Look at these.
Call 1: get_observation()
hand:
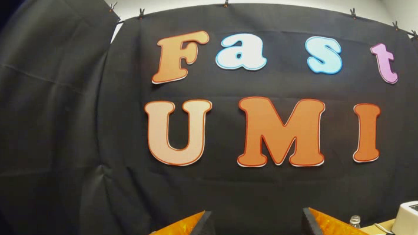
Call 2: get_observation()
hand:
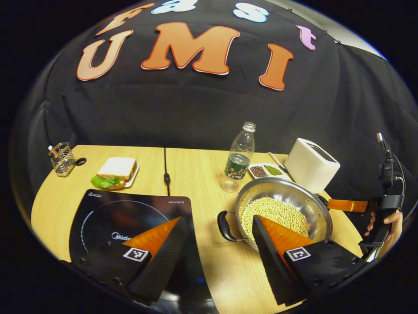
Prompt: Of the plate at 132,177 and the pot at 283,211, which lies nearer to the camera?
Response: pot

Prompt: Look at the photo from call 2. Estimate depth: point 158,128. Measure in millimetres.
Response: 574

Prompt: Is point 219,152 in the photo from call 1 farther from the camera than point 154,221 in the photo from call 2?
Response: yes

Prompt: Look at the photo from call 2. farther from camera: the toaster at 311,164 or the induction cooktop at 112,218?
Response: toaster

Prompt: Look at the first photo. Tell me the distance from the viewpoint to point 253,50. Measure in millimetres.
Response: 773

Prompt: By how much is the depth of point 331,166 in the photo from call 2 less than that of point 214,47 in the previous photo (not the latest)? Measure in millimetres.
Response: 504

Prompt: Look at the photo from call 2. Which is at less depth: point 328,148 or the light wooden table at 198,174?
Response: light wooden table at 198,174

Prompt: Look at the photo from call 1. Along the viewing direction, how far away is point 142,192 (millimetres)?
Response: 780

